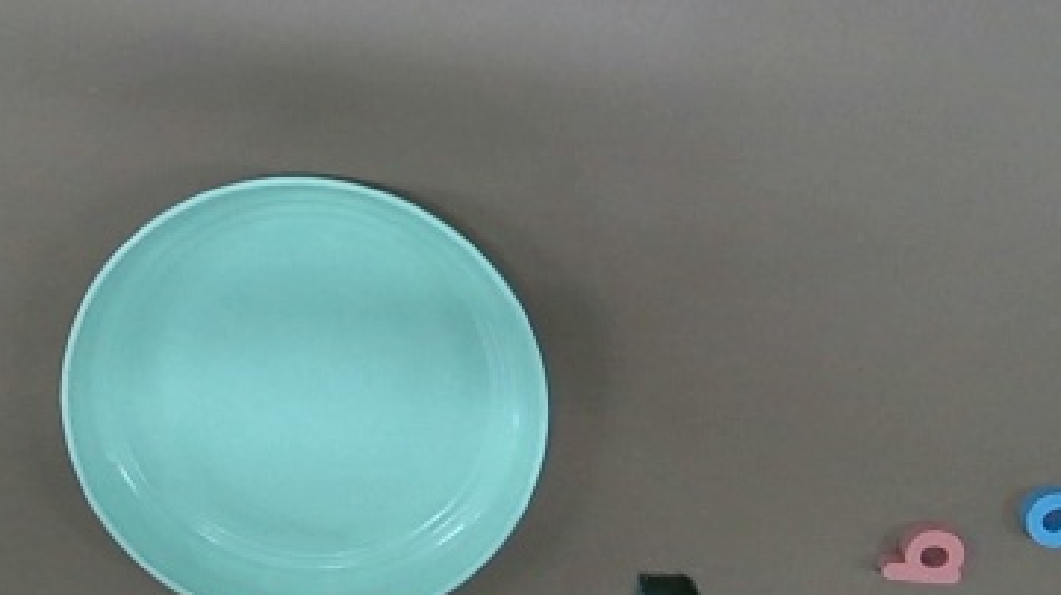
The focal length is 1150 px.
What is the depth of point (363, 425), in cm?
48.5
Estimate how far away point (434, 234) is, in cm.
44.9
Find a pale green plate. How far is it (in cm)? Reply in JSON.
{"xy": [307, 375], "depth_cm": 48.3}
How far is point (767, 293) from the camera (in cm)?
46.6
